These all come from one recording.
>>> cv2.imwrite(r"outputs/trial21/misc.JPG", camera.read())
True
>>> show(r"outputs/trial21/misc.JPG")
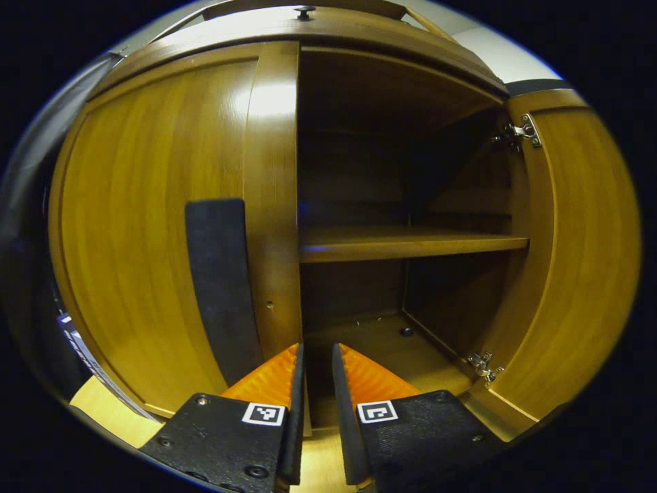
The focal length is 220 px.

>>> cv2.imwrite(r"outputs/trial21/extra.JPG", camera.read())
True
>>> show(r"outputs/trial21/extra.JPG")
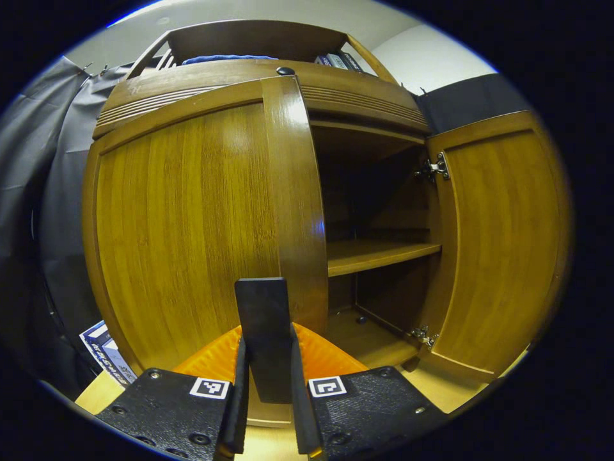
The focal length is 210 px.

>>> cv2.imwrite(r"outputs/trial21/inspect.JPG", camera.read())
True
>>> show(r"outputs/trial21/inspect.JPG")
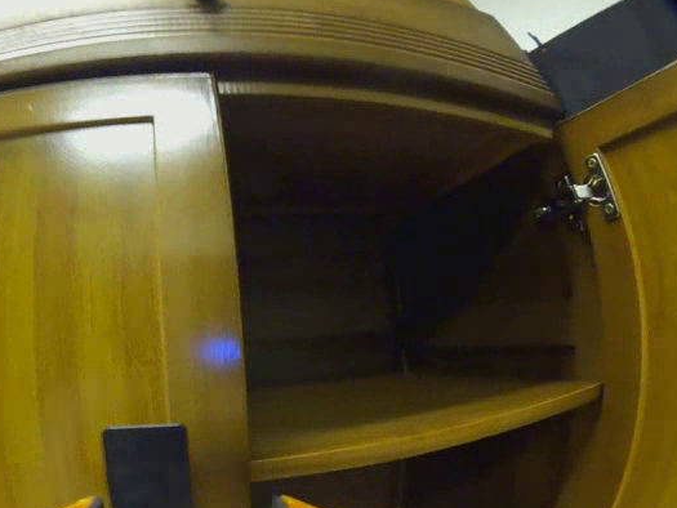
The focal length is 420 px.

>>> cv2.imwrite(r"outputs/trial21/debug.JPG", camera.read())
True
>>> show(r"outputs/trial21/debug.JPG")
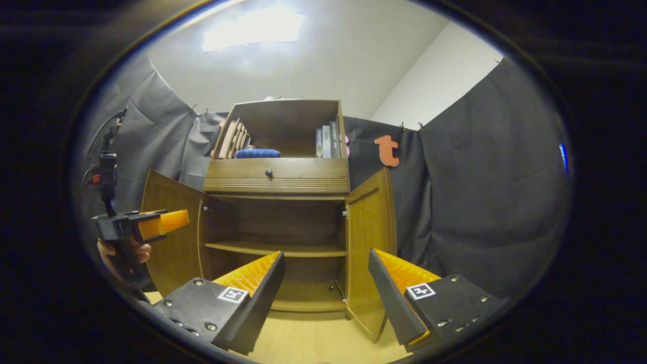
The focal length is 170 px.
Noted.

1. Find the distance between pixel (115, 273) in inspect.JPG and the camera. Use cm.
Pixel (115, 273) in inspect.JPG appears at a camera distance of 14.0 cm.
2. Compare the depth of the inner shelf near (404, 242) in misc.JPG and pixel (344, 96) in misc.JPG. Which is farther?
Checking the inner shelf near (404, 242) in misc.JPG against pixel (344, 96) in misc.JPG, the farther from the camera turns out to be pixel (344, 96) in misc.JPG.
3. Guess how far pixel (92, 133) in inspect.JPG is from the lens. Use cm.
Pixel (92, 133) in inspect.JPG sits 15.1 cm from the camera.
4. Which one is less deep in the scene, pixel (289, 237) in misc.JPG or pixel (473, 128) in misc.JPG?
Comparing pixel (289, 237) in misc.JPG with pixel (473, 128) in misc.JPG, the nearer to the camera is pixel (289, 237) in misc.JPG.
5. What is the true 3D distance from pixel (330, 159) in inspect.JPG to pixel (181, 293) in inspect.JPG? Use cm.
In the real scene, pixel (330, 159) in inspect.JPG and pixel (181, 293) in inspect.JPG are separated by 21.2 cm, point to point.
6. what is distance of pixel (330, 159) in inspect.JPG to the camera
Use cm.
The depth of pixel (330, 159) in inspect.JPG is 32.4 cm.
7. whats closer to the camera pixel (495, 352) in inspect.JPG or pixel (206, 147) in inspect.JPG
In the comparison between pixel (495, 352) in inspect.JPG and pixel (206, 147) in inspect.JPG, the closer to the camera is pixel (206, 147) in inspect.JPG.
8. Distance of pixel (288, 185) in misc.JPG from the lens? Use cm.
The camera depth at pixel (288, 185) in misc.JPG is 11.7 cm.
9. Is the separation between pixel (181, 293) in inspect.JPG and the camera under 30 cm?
yes
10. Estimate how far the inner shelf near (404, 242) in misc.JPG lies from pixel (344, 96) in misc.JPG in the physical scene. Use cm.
As the crow flies, pixel (344, 96) in misc.JPG to the inner shelf near (404, 242) in misc.JPG is 24.2 cm.
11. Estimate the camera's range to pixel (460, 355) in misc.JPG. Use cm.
Relative to the camera, pixel (460, 355) in misc.JPG sits at a depth of 30.1 cm.
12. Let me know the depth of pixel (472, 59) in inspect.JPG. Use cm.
Pixel (472, 59) in inspect.JPG is at a depth of 24.9 cm.
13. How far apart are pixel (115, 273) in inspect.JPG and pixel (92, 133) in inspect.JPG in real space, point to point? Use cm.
The actual distance between pixel (115, 273) in inspect.JPG and pixel (92, 133) in inspect.JPG is close to 7.5 cm.
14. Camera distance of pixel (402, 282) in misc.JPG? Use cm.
Pixel (402, 282) in misc.JPG appears at a camera distance of 54.8 cm.
